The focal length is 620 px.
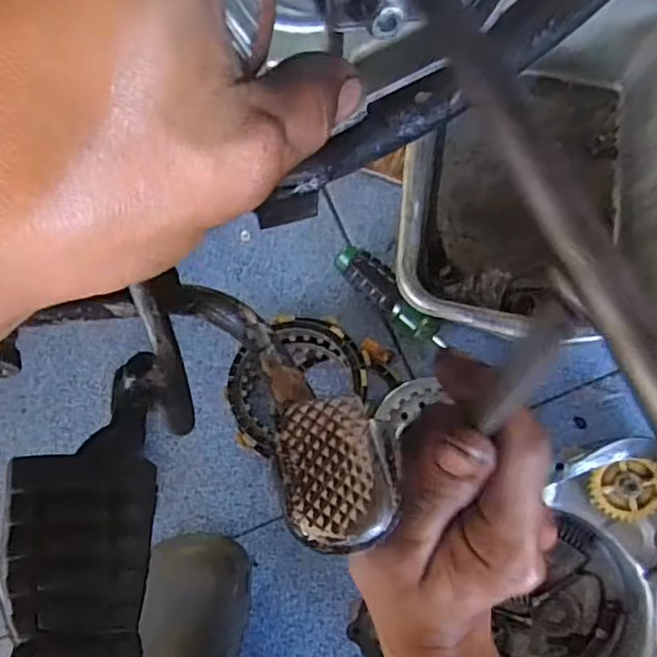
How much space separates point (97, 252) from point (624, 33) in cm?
56.9

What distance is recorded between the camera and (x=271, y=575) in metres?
0.501

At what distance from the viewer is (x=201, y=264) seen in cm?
56.9

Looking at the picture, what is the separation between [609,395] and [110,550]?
18.47 inches

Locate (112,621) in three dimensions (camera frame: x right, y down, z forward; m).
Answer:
(-0.070, 0.095, 0.189)

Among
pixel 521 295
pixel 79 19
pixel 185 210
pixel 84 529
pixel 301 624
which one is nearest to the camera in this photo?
pixel 79 19

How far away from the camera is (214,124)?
12.6 centimetres

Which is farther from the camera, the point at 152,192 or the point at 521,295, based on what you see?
the point at 521,295

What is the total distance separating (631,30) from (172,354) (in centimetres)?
46.9

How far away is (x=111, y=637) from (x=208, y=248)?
0.425m

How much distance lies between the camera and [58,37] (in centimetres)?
10.7

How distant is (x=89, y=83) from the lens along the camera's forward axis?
110mm

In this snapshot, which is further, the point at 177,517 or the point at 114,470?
the point at 177,517

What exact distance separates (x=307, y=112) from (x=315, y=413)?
0.102 metres

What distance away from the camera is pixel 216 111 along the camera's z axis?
12.7 centimetres

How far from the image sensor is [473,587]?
0.213 m

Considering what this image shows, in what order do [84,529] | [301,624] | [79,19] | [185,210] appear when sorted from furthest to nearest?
[301,624]
[84,529]
[185,210]
[79,19]

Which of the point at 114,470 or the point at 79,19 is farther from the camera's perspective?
the point at 114,470

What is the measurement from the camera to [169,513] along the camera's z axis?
512 mm

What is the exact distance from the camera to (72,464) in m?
0.203

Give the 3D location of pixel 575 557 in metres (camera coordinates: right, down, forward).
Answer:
(0.190, 0.181, 0.488)

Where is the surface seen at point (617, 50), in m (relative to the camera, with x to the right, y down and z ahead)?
(0.243, -0.233, 0.577)

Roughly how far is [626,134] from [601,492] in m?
0.325
